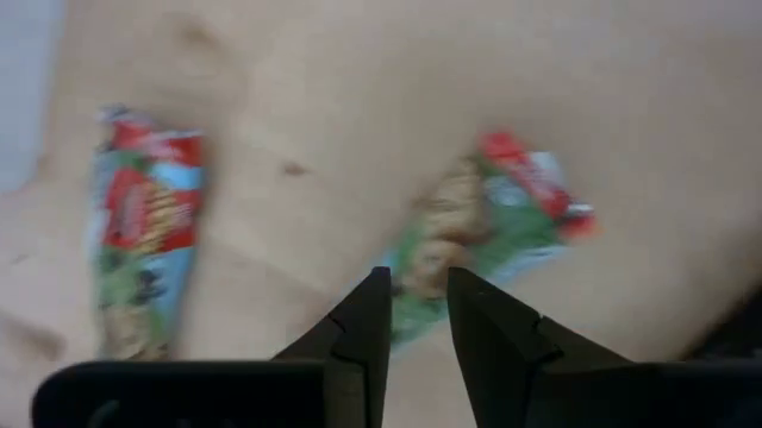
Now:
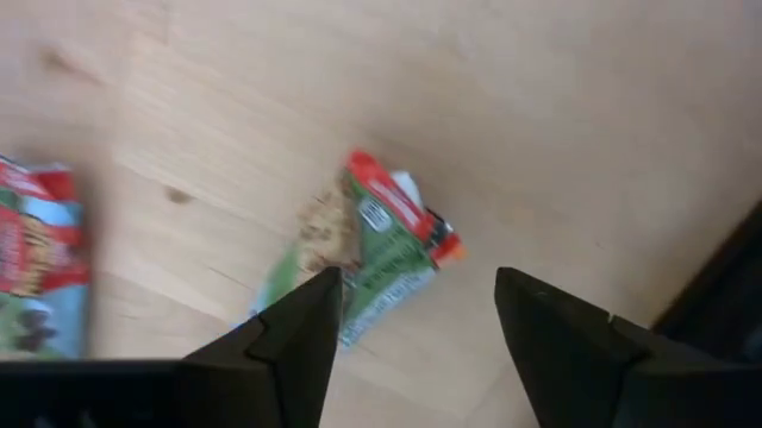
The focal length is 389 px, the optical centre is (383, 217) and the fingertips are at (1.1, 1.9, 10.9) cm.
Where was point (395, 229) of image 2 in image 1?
[526, 206]
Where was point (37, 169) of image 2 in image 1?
[171, 135]
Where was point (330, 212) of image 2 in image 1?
[457, 187]
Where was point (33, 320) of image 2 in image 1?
[149, 278]
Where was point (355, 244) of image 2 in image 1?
[480, 219]
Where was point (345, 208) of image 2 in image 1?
[473, 185]
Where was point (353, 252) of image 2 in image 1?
[477, 226]
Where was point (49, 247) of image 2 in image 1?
[172, 209]
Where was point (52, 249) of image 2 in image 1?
[177, 209]
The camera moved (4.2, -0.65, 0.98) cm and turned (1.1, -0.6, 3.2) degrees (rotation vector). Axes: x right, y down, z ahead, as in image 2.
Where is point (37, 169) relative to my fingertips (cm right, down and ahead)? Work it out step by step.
Same point in image 1: (171, 135)
Lens distortion: small
With the camera's turn undone = (171, 135) rotated by (-1.1, 0.6, -3.2) degrees = (173, 155)
Shift in x = 173 - 37 = 136 px
Pixels from centre = 173 - 383 = -210 px
Depth = (focal length · move right - pixels from centre · move ahead) / shift = (389 · 4.2 - (-210) · 0.98) / 136 = (1633.8 - (-205.8)) / 136 = 1839.6 / 136 = 13.5 cm
Right of the camera ≈ -12.2 cm
Down from the camera ≈ -1.7 cm
From the fingertips = (right, down, depth) - fingertips = (-12.2, -1.7, 13.5) - (1.1, 1.9, 10.9) = (-13.3, -3.6, 2.6) cm
Between the fingers? no
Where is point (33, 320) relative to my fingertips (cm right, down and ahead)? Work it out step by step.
Same point in image 1: (149, 278)
Lens distortion: small
With the camera's turn undone = (149, 278) rotated by (-1.1, 0.6, -3.2) degrees = (158, 298)
Shift in x = 158 - 33 = 125 px
Pixels from centre = 158 - 383 = -225 px
Depth = (focal length · move right - pixels from centre · move ahead) / shift = (389 · 4.2 - (-225) · 0.98) / 125 = (1633.8 - (-220.5)) / 125 = 1854.3 / 125 = 14.8 cm
Right of the camera = (x - centre x) · depth / focal length = (33 - 383) · 14.8 / 389 = -13.3 cm
Down from the camera = (y - centre y) · depth / focal length = (320 - 217) · 14.8 / 389 = 3.9 cm
From the fingertips = (right, down, depth) - fingertips = (-13.3, 3.9, 14.8) - (1.1, 1.9, 10.9) = (-14.4, 2.0, 3.9) cm
Between the fingers? no
